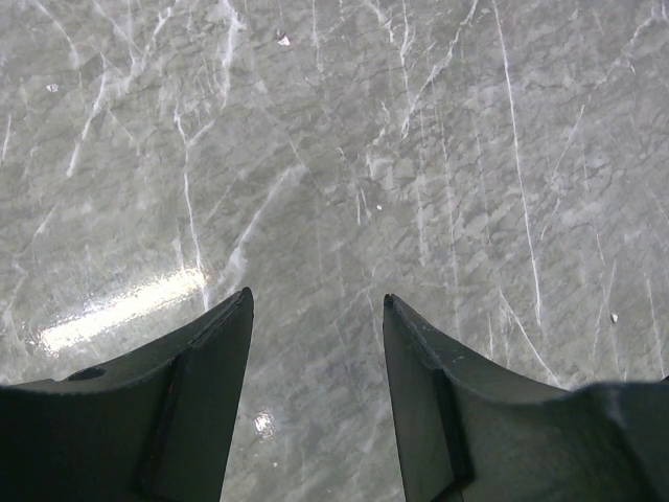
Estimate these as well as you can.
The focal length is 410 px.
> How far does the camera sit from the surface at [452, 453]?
0.065 metres
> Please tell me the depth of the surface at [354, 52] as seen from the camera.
0.351 metres
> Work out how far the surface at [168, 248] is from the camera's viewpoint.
0.294 metres
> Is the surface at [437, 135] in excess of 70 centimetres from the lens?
no
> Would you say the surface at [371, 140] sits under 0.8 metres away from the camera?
yes
